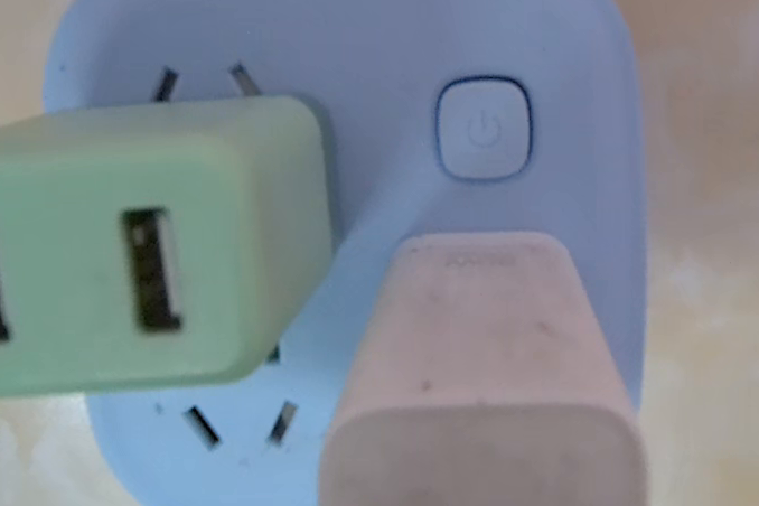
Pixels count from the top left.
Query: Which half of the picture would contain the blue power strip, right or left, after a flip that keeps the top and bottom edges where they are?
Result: left
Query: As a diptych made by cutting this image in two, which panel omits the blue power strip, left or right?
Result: left
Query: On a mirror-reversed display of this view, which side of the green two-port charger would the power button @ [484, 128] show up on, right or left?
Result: left
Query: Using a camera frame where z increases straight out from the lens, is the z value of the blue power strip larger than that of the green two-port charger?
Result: yes
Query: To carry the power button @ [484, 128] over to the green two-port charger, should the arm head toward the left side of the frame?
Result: yes
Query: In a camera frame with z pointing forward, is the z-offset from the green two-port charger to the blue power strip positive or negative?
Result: positive
